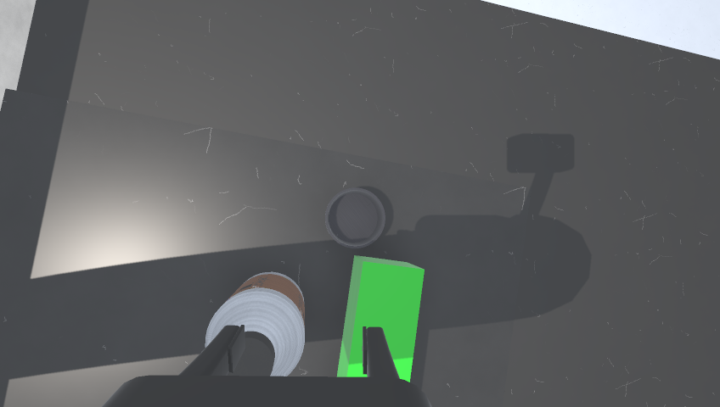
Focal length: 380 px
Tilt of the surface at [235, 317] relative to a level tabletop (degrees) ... 55
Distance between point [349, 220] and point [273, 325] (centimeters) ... 14.5
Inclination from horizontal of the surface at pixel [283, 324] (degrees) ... 55
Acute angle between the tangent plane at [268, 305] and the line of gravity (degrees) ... 35
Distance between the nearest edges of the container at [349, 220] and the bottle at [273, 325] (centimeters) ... 5.4
